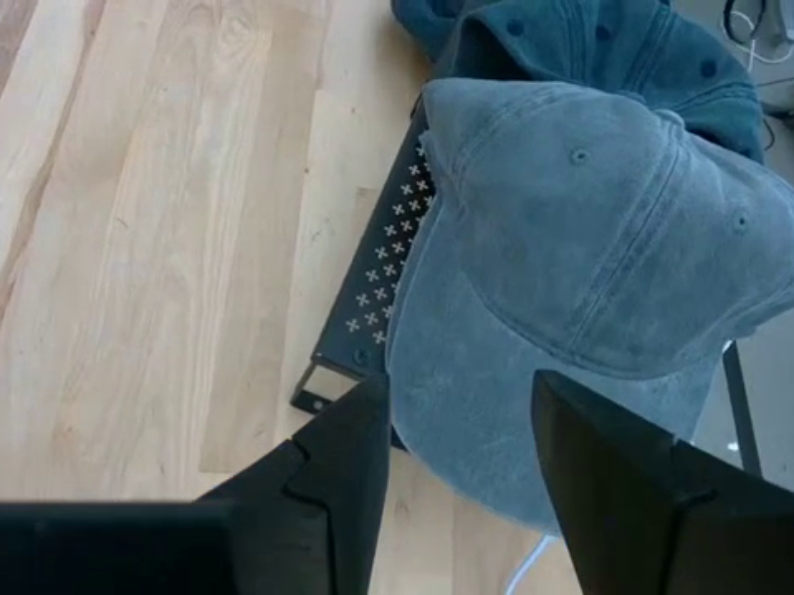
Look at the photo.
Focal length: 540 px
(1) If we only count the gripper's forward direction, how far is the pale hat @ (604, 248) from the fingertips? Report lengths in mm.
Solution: About 117mm.
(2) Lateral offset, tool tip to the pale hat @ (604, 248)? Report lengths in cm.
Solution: Right: 7.0cm.
